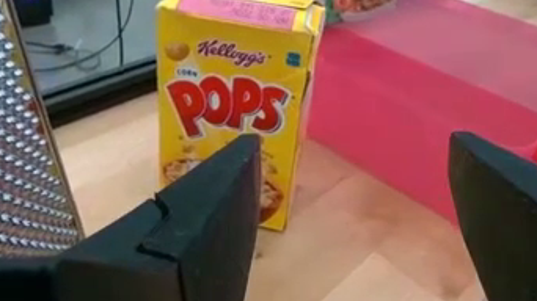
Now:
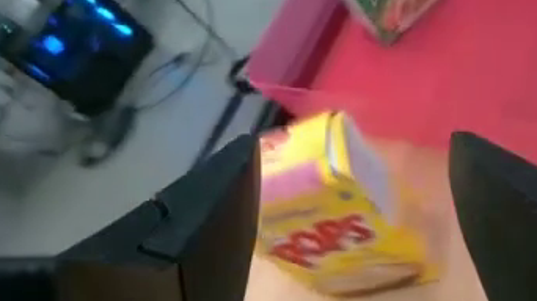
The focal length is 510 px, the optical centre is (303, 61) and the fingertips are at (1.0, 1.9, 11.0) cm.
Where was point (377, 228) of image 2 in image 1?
[286, 119]
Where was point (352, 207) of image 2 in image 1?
[286, 78]
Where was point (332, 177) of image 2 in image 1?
[301, 28]
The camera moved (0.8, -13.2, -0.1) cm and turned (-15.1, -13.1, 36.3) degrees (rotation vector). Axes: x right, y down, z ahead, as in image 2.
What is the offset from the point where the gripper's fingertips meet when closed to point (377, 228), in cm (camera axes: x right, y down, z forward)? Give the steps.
In image 1: (286, 119)
Lens distortion: small
Corrected for the turn = (286, 119) rotated by (15.1, 13.1, -36.3) degrees = (394, -46)
Shift in y = -46 − 228 = -274 px
Pixels from centre = -46 − 61 = -107 px
Depth = (focal length × move down − pixels from centre × move ahead) ÷ shift = (510 × (-13.2) − (-107) × (-0.1)) ÷ (-274) = (-6732 − 10.7) ÷ (-274) = -6742.7 ÷ (-274) = 24.6 cm
Right of the camera = (x − centre x) × depth ÷ focal length = (377 − 303) × 24.6 ÷ 510 = 3.6 cm
Down from the camera = (y − centre y) × depth ÷ focal length = (228 − 61) × 24.6 ÷ 510 = 8.1 cm
From the fingertips = (right, down, depth) − fingertips = (3.6, 8.1, 24.6) − (1.0, 1.9, 11.0) = (2.6, 6.2, 13.6) cm
Is that point where the fingertips would close? no
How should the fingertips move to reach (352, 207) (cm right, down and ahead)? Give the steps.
In image 1: (286, 78)
Lens distortion: small
Corrected for the turn = (286, 78) rotated by (15.1, 13.1, -36.3) degrees = (369, -81)
Shift in y = -81 − 207 = -288 px
Pixels from centre = -81 − 61 = -142 px
Depth = (focal length × move down − pixels from centre × move ahead) ÷ shift = (510 × (-13.2) − (-142) × (-0.1)) ÷ (-288) = (-6732 − 14.2) ÷ (-288) = -6746.2 ÷ (-288) = 23.4 cm
Right of the camera = (x − centre x) × depth ÷ focal length = (352 − 303) × 23.4 ÷ 510 = 2.2 cm
Down from the camera = (y − centre y) × depth ÷ focal length = (207 − 61) × 23.4 ÷ 510 = 6.7 cm
From the fingertips = (right, down, depth) − fingertips = (2.2, 6.7, 23.4) − (1.0, 1.9, 11.0) = (1.2, 4.8, 12.4) cm
Is that point where the fingertips would close? no
